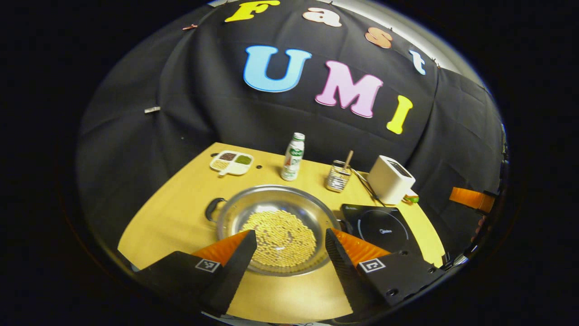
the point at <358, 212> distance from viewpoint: 39.0 centimeters
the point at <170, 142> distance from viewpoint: 66.2 centimeters
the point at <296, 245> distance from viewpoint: 30.0 centimeters
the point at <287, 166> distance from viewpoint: 54.3 centimeters
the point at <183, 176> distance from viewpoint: 44.0 centimeters
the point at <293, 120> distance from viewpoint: 73.5 centimeters
